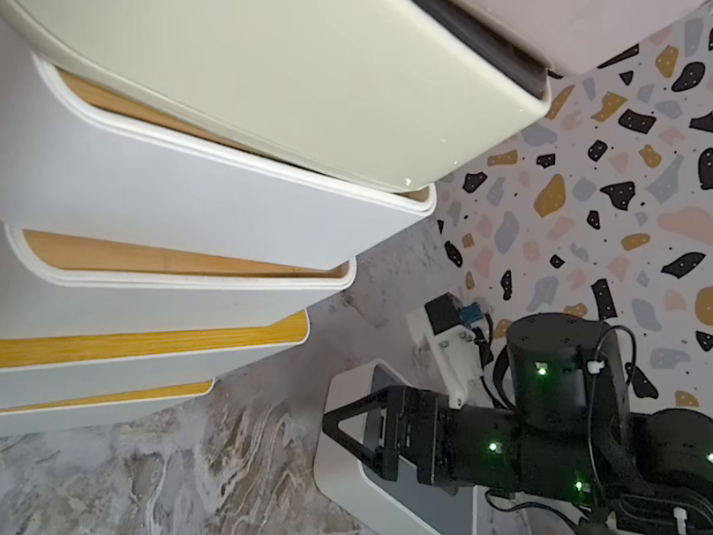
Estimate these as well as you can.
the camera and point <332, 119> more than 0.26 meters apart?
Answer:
No
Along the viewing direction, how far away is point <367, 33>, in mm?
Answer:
About 141 millimeters
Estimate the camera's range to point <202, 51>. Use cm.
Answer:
About 13.0 centimeters
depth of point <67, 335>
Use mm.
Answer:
About 225 millimeters
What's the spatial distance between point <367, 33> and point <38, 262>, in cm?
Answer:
About 12.0 centimeters
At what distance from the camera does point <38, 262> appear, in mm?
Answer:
About 176 millimeters
